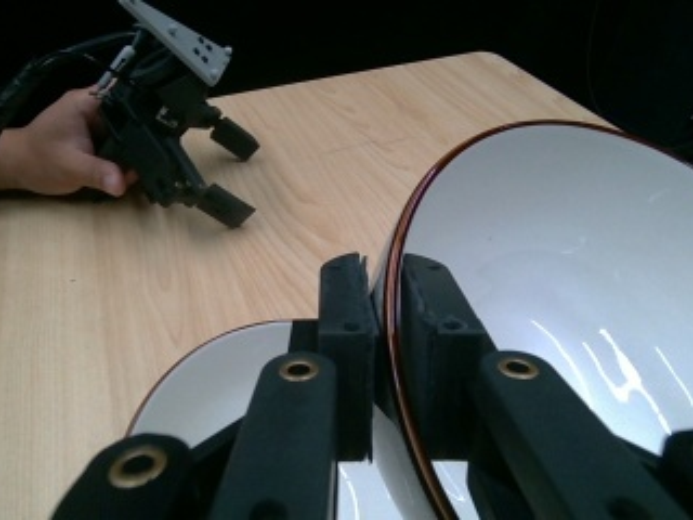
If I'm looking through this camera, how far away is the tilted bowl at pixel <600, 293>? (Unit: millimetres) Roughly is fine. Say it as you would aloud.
One hundred eighty-four millimetres.

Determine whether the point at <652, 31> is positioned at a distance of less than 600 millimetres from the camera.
No.

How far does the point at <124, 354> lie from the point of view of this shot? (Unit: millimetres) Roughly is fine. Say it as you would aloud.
Two hundred eighty-nine millimetres.

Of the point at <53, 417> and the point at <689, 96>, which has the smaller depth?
The point at <53, 417>.

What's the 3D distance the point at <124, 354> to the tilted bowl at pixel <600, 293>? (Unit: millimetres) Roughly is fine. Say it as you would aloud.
Two hundred sixty-three millimetres.

